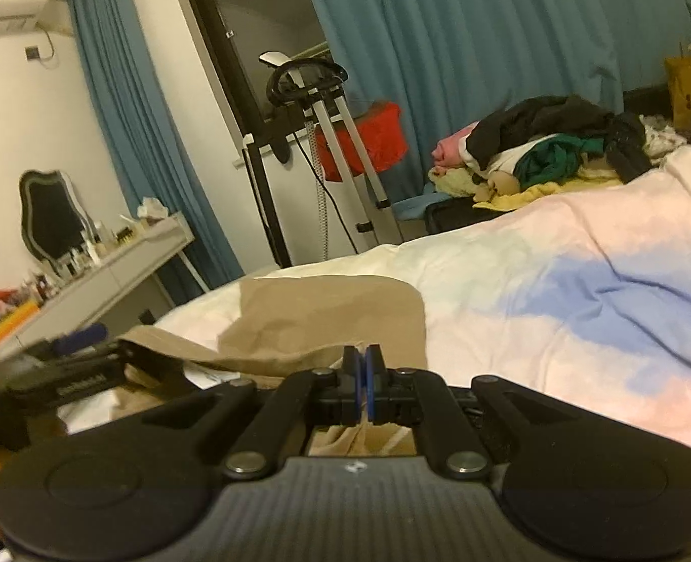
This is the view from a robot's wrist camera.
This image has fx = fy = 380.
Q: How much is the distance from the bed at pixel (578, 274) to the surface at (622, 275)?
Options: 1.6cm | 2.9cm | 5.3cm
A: 5.3cm
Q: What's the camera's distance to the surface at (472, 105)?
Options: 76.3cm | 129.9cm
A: 129.9cm
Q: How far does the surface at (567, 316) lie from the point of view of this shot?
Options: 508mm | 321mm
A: 321mm
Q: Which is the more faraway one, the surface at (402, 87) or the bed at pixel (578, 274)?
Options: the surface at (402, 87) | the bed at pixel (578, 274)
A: the surface at (402, 87)
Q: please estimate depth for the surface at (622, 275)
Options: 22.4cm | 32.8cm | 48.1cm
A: 32.8cm
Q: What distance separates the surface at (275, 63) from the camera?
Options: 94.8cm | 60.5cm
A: 94.8cm
